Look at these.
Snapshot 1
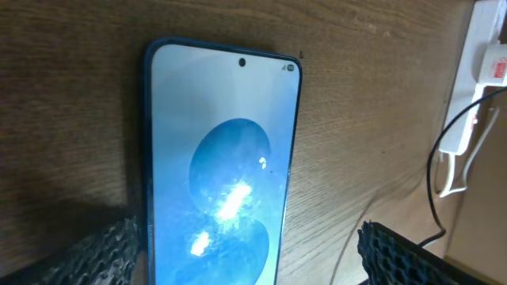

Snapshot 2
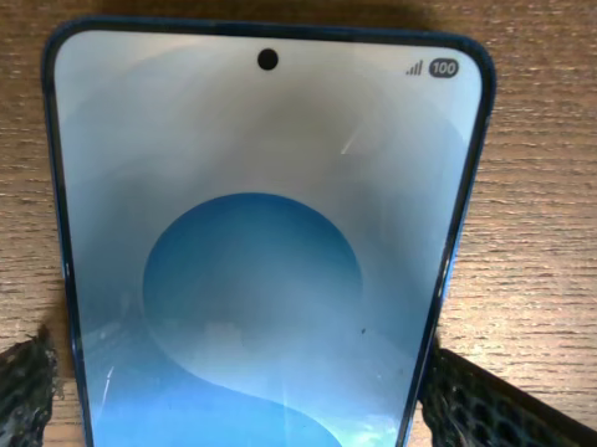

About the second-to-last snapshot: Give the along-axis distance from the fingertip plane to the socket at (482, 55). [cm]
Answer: Approx. 27.5 cm.
